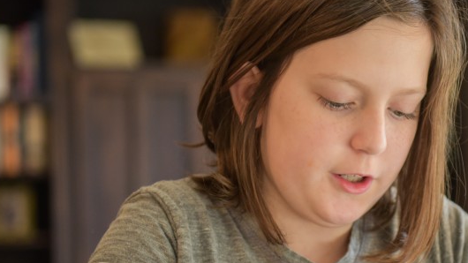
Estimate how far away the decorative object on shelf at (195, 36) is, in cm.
487.1
